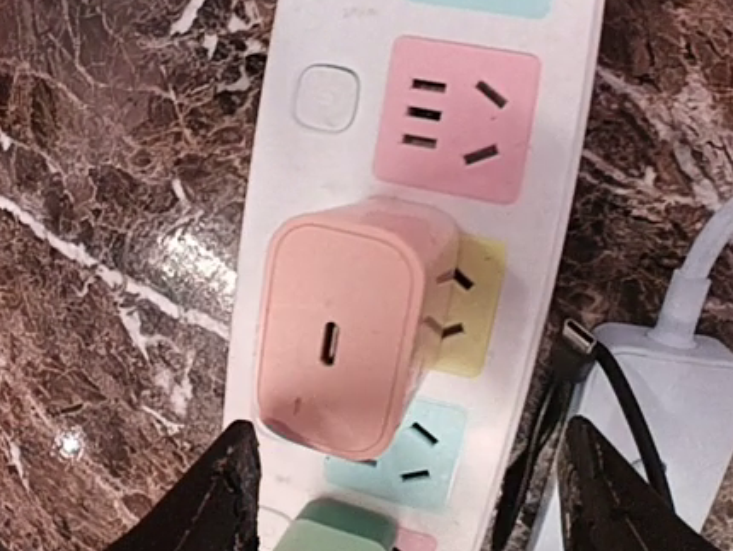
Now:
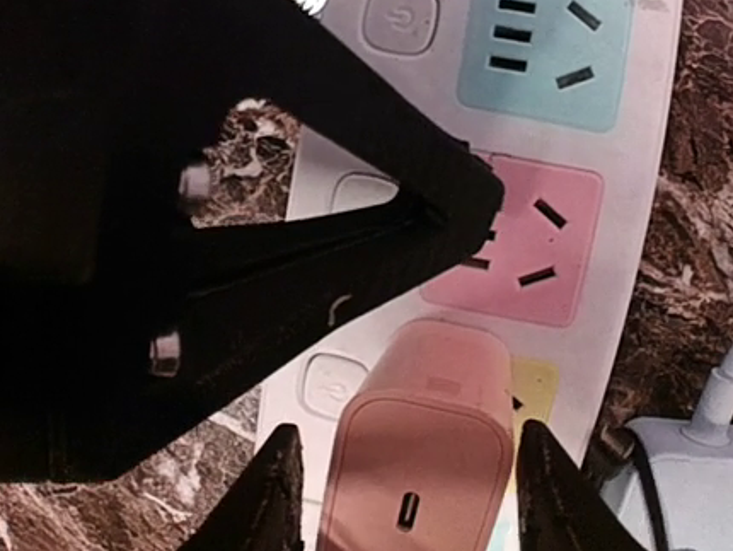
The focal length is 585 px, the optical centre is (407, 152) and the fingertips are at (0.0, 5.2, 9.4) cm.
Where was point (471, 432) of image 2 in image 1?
[382, 255]
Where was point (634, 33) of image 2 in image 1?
out of view
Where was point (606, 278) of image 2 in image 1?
[548, 157]
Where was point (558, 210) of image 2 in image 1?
[498, 91]
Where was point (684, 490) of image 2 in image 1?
[643, 387]
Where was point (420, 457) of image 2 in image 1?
[339, 282]
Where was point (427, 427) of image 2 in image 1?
[343, 251]
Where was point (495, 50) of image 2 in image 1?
out of view
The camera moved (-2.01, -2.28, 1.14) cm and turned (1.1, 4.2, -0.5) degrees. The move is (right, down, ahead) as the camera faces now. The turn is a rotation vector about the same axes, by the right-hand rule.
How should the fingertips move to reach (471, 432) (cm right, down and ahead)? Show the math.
In image 1: (382, 255)
Lens distortion: too large to triangulate
Estimated depth ≈ 7.8 cm
Right of the camera ≈ 0.9 cm
Down from the camera ≈ 4.1 cm
Offset = (right, down, depth) - fingertips = (0.9, 4.1, 7.8) - (0.0, 5.2, 9.4) = (0.9, -1.1, -1.6) cm
Is that point where the fingertips would close? maybe
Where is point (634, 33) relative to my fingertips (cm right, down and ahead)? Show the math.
In image 1: out of view, so can't triangulate
Estimated depth ≈ 11.4 cm
Right of the camera ≈ 4.7 cm
Down from the camera ≈ -2.5 cm
Offset = (right, down, depth) - fingertips = (4.7, -2.5, 11.4) - (0.0, 5.2, 9.4) = (4.7, -7.7, 2.0) cm
Is that point where the fingertips would close? no
